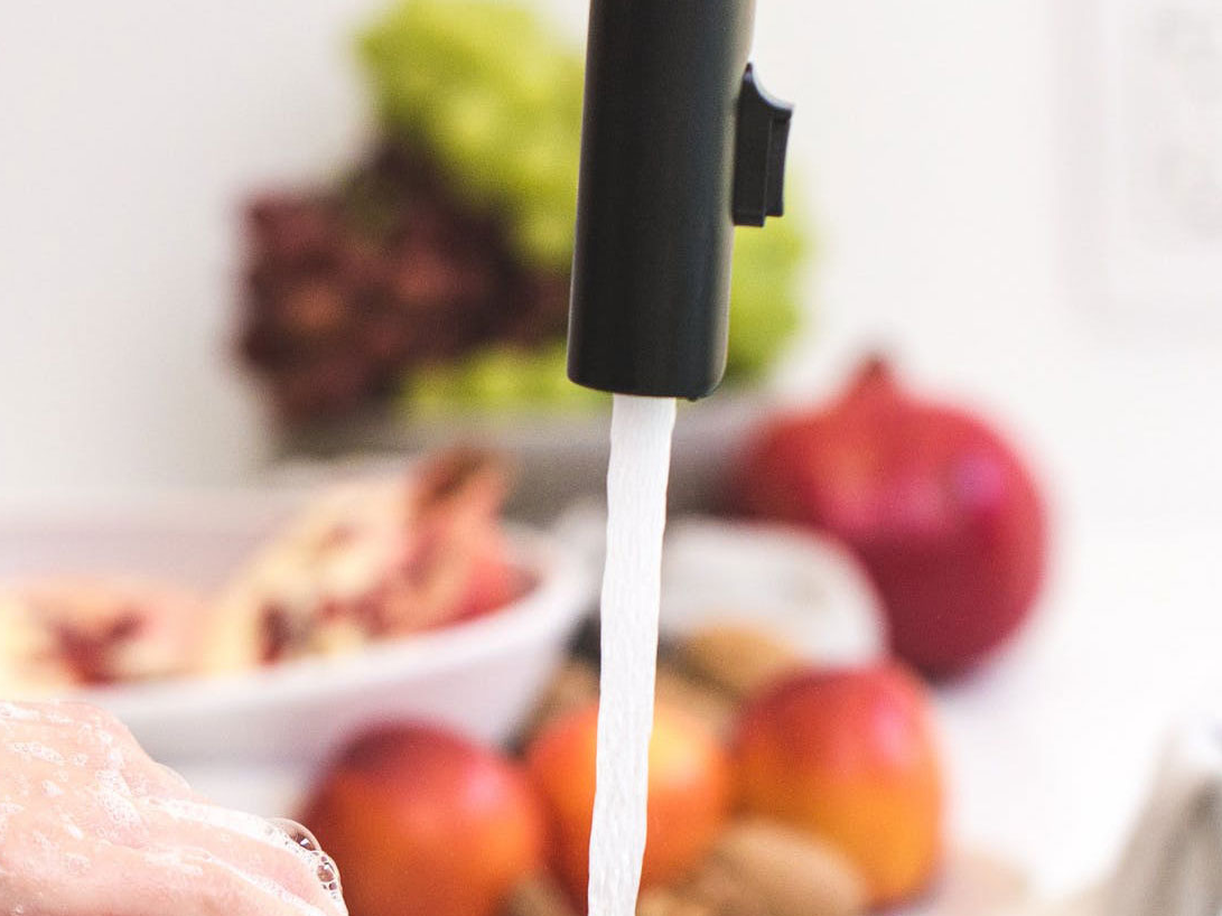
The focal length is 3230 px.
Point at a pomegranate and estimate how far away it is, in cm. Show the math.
Pixel: (372, 566)
Edges: (205, 646), (505, 497)
Span in the image = sqrt((505 - 205)^2 + (646 - 497)^2) = 335 px
Actual span: about 9.9 cm
Distance from the camera = focal length * actual span / span in the image = 3230 * 9.9 / 335 = 95.5 cm
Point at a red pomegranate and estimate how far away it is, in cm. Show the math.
Pixel: (911, 512)
Edges: (790, 414), (1024, 616)
Span in the image = sqrt((1024 - 790)^2 + (616 - 414)^2) = 309 px
Actual span: about 10.3 cm
Distance from the camera = focal length * actual span / span in the image = 3230 * 10.3 / 309 = 107.7 cm
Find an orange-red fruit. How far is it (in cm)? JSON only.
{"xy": [427, 838], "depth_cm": 81.0}
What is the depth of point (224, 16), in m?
1.195
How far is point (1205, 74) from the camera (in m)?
1.200
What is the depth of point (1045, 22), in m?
1.211
